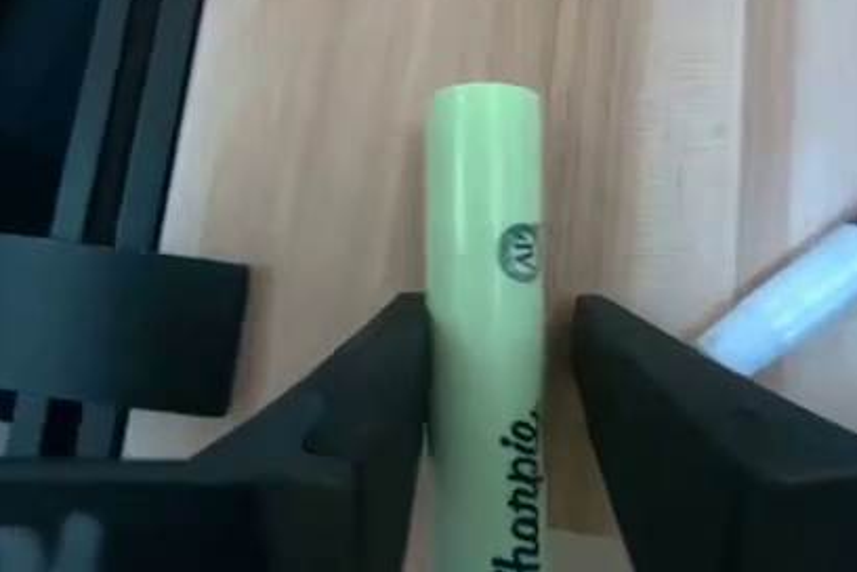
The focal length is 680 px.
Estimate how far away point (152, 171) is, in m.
0.11
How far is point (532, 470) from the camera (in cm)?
8.2
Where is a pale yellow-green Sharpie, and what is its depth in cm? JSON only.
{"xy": [488, 268], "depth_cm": 8.5}
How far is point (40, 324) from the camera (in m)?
0.10
